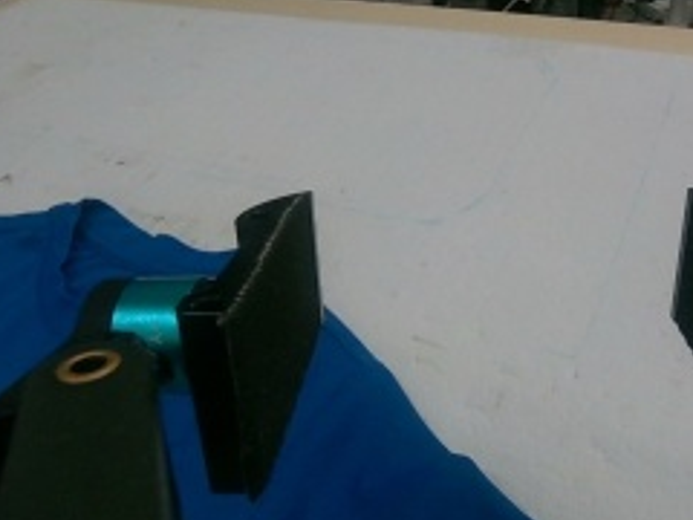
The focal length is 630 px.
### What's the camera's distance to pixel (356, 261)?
approximately 29.7 centimeters

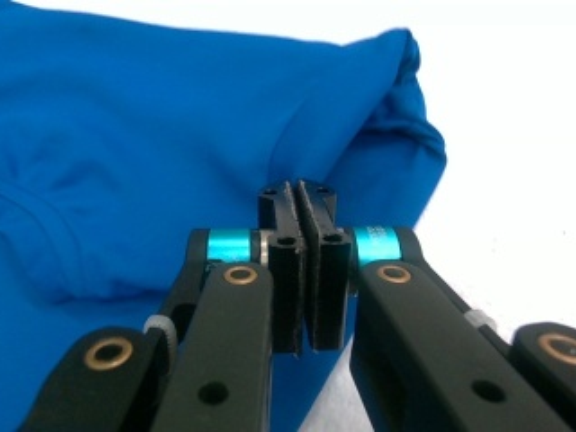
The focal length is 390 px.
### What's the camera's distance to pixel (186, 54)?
approximately 19.7 centimeters

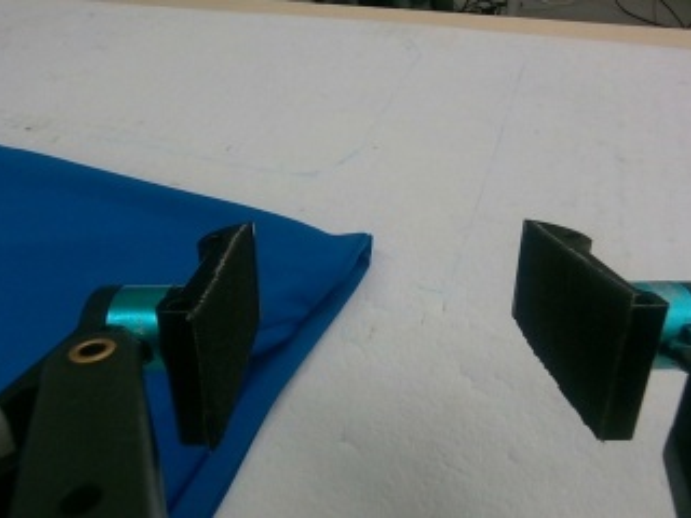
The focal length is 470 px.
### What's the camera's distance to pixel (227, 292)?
approximately 8.8 centimeters

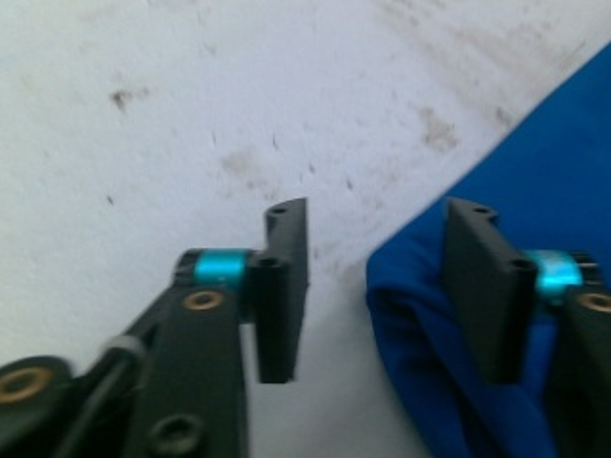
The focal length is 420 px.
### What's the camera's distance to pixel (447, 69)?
approximately 17.4 centimeters

